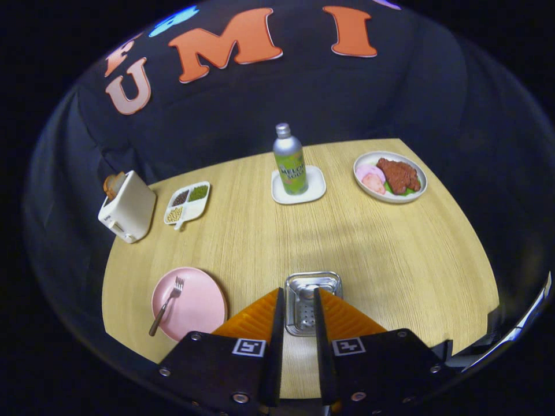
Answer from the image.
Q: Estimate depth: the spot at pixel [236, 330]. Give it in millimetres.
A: 81
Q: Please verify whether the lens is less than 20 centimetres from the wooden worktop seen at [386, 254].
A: no
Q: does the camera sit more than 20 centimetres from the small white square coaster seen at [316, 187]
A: yes
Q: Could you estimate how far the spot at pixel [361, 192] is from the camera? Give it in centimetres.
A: 42.5
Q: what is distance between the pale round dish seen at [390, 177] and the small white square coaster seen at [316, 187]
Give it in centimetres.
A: 18.9
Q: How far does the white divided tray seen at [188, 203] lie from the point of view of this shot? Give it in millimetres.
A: 535
